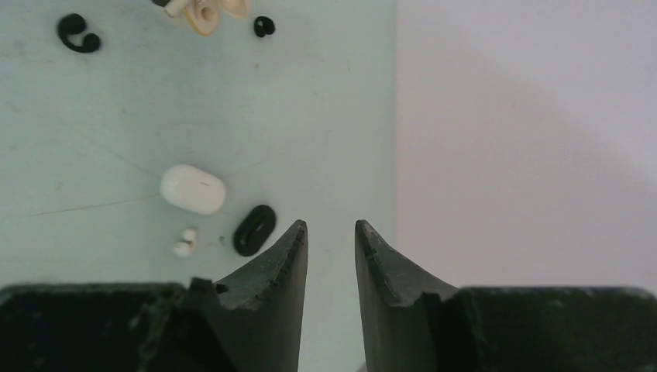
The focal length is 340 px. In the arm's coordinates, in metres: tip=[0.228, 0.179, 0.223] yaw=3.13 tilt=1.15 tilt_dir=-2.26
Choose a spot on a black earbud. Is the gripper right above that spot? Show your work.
Black earbud: pixel (71, 26)
Where the gripper would land: (121, 195)
Error right in the image ~ -0.029 m
Error up in the image ~ 0.126 m
Image right, in the arm's axes = (cos(yaw), sin(yaw)) = (cos(3.13), sin(3.13)) = (-1.000, 0.012)
Image up, in the arm's axes = (-sin(yaw), cos(yaw)) = (-0.012, -1.000)
Move = error right * image right + error up * image up = -0.029 * (-1.000, 0.012) + 0.126 * (-0.012, -1.000) = (0.027, -0.126) m
Goal = tip + move = (0.228, 0.179) + (0.027, -0.126) = (0.255, 0.053) m
Distance to move = sqrt(0.027**2 + (-0.126)**2) = 0.129 m
Lined up (within 0.02 m)? 0.129 >= 0.02, so no
